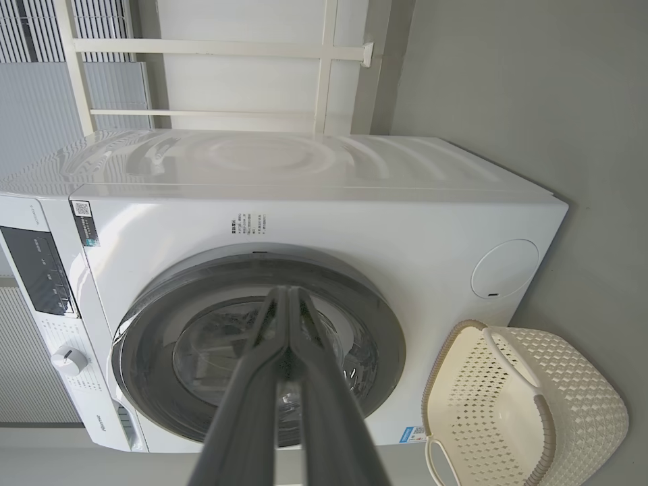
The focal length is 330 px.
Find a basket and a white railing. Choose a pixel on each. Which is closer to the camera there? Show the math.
Basket: pixel (526, 420), depth ≈ 53.7 cm
White railing: pixel (322, 51), depth ≈ 100.1 cm
Comparison: 53.7 < 100.1
Closer: basket
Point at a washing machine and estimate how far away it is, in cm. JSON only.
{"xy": [157, 223], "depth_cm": 42.2}
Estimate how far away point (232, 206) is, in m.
0.413
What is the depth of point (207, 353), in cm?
54.9
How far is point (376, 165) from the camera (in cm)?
55.5
